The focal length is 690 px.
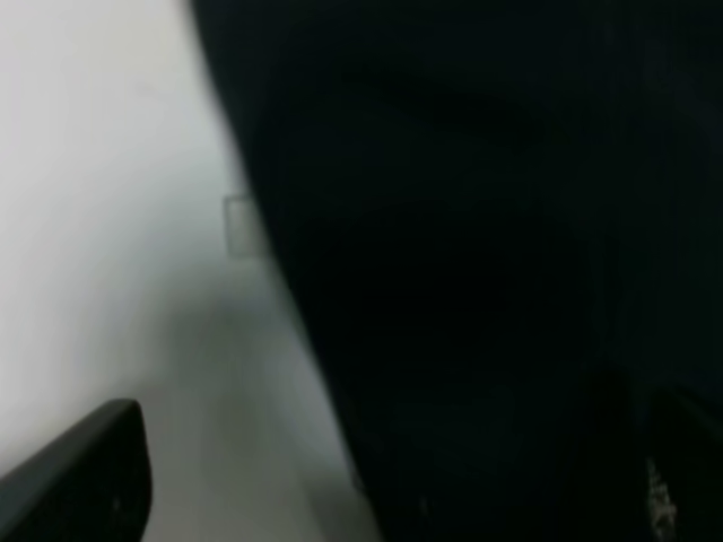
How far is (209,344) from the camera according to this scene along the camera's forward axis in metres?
0.137

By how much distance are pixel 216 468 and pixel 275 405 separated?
1.7 centimetres

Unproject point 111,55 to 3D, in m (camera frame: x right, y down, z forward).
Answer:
(-0.044, -0.037, 0.122)

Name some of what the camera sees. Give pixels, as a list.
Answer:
- black cloth [475, 272]

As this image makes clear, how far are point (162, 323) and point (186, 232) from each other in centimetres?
1.8

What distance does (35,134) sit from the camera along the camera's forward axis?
0.380 feet

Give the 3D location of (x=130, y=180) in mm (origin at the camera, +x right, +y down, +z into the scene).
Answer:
(-42, -16, 127)

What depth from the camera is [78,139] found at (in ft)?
0.394

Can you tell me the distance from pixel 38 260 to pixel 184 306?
0.090 ft

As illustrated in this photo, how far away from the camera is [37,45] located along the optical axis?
0.115 meters

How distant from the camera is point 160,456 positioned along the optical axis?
0.431 feet

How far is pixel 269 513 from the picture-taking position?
0.469 ft

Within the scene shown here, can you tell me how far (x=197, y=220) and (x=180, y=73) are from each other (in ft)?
0.091

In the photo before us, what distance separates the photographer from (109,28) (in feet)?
0.400

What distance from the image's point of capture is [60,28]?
11.7cm
